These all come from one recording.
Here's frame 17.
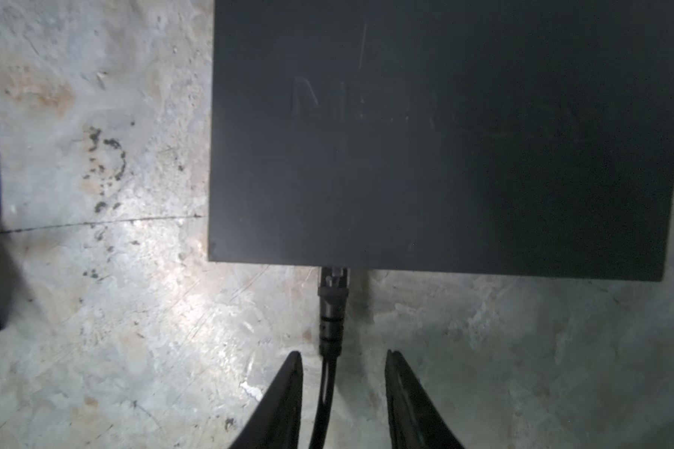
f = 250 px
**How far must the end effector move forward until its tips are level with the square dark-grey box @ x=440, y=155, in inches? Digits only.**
1

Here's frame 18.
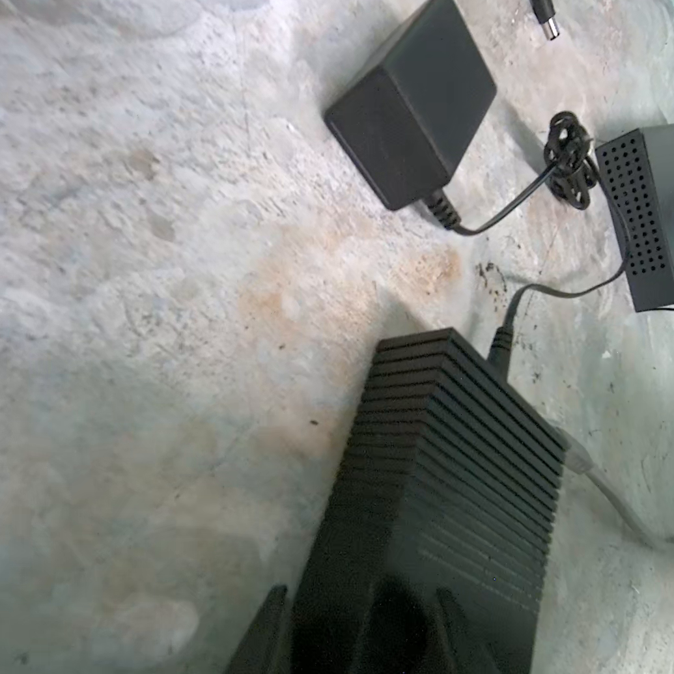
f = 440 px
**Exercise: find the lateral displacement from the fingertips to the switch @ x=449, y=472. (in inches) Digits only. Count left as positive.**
-1

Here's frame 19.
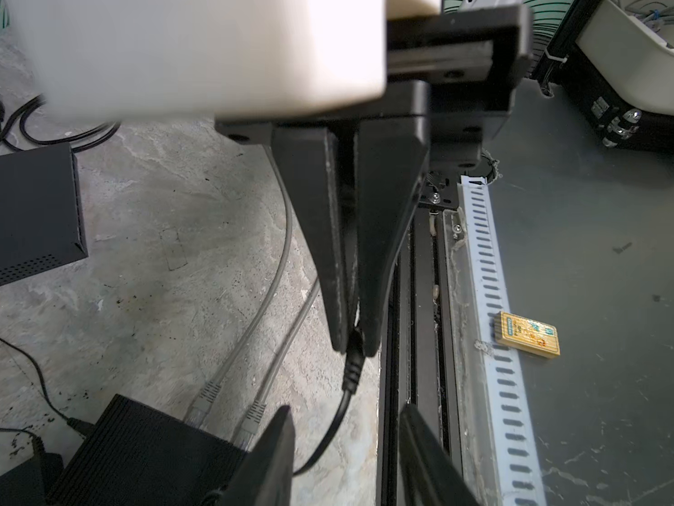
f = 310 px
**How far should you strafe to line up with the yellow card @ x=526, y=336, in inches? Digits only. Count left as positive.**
-8

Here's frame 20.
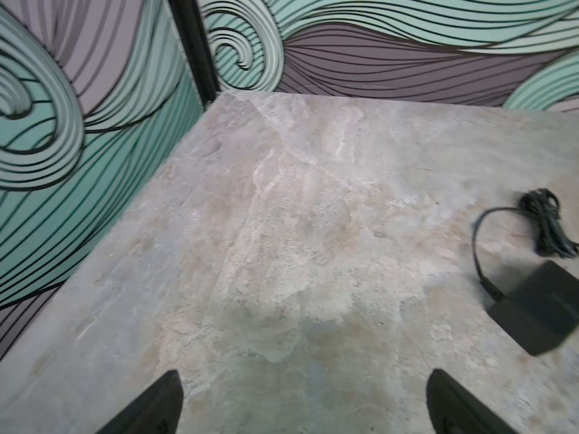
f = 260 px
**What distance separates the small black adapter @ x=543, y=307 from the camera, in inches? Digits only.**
6

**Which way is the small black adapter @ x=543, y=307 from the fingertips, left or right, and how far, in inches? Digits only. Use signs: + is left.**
-6

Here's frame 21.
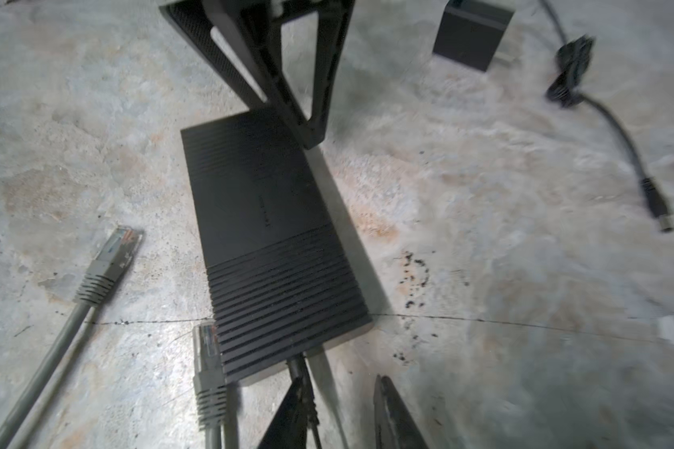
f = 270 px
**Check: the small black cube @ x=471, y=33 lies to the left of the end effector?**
no

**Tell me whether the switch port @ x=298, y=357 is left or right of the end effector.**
left

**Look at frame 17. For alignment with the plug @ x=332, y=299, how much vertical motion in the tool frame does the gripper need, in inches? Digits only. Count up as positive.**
1

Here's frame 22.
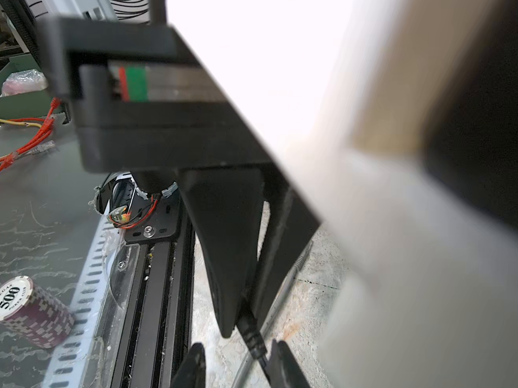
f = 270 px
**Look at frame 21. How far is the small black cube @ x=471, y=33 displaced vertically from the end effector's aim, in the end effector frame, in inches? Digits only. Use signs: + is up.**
5

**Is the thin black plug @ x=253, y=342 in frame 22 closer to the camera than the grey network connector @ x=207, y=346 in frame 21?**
yes

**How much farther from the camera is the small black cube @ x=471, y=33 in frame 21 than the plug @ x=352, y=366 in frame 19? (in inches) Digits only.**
4

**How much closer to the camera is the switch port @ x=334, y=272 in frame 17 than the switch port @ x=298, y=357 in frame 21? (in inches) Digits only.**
1

